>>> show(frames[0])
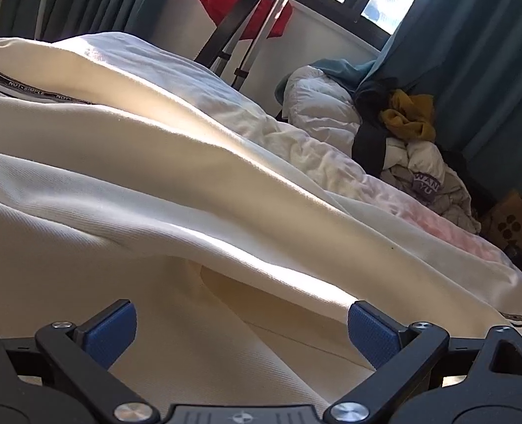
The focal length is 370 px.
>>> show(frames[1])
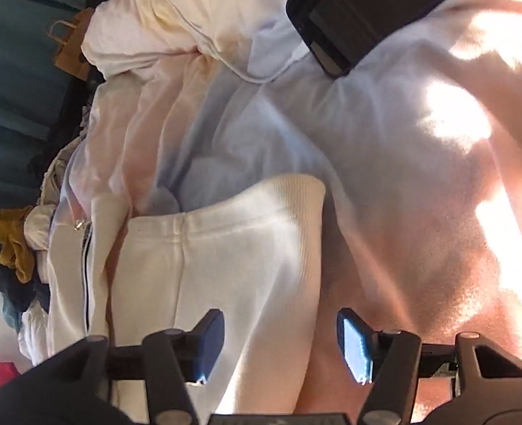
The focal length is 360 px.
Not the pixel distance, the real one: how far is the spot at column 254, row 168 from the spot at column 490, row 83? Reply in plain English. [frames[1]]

Close to 6.4 in.

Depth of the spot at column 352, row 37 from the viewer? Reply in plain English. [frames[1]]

I'd estimate 7.5 in.

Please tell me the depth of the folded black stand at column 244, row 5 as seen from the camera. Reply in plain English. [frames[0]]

It's 32.3 in away.

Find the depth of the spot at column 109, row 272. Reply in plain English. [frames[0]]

Estimated at 8.0 in.

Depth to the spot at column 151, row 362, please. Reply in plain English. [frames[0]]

That's 8.2 in.

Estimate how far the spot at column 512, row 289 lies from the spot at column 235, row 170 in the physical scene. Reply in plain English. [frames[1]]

Approximately 7.9 in.

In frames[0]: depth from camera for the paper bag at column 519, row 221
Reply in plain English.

Depth: 57.7 in.

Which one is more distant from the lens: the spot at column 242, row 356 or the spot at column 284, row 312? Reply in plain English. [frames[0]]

My answer is the spot at column 284, row 312.

